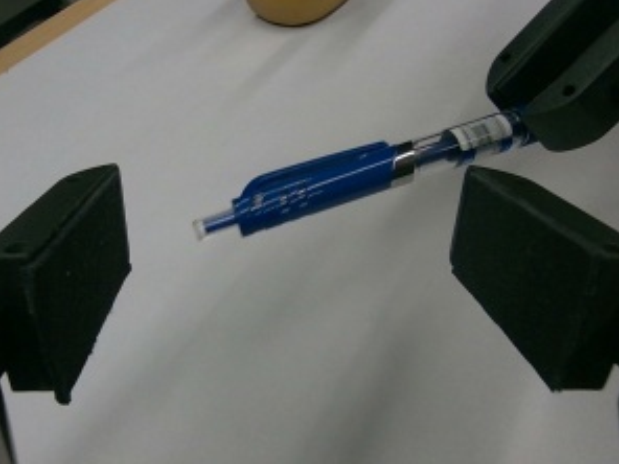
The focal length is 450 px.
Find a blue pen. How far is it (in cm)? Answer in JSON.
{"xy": [341, 176], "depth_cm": 11.6}
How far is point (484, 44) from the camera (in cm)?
26.5
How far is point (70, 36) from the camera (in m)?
0.382
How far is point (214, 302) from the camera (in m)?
0.187
